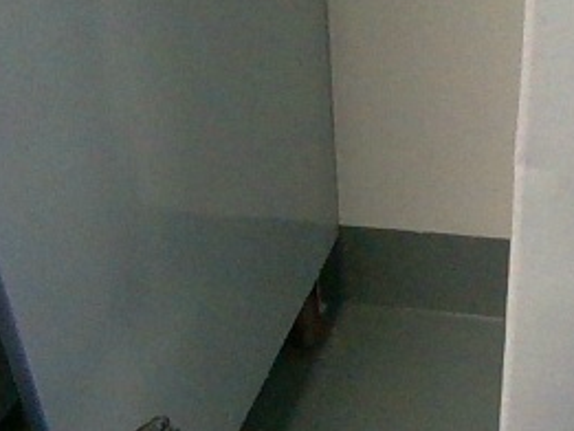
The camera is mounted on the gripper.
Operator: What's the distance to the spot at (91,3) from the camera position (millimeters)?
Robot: 471 mm
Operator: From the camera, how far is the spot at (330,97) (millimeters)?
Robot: 914 mm
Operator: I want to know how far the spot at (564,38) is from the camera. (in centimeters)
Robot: 21.2 cm
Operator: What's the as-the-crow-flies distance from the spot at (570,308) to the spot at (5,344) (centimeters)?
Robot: 28.0 cm
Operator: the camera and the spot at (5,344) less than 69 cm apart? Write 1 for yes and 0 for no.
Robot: 1
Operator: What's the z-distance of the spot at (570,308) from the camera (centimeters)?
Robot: 25.2 cm
